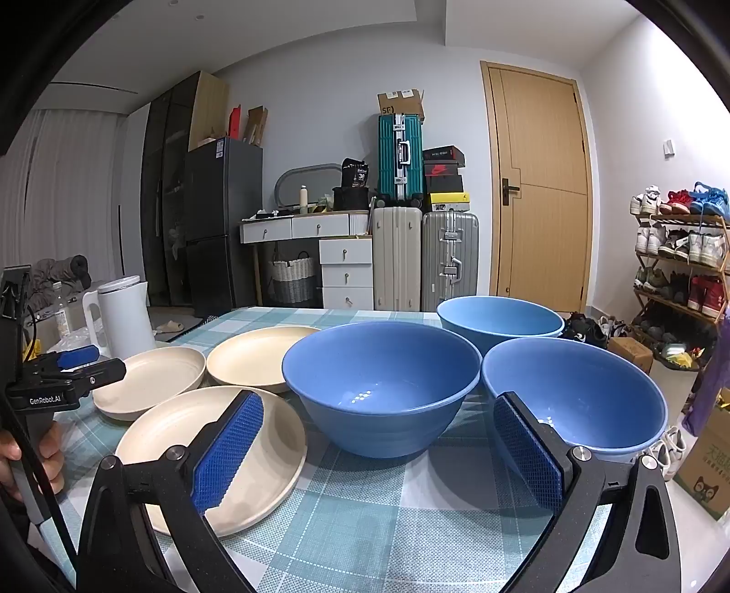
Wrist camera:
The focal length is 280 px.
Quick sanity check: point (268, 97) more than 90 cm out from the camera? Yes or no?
yes
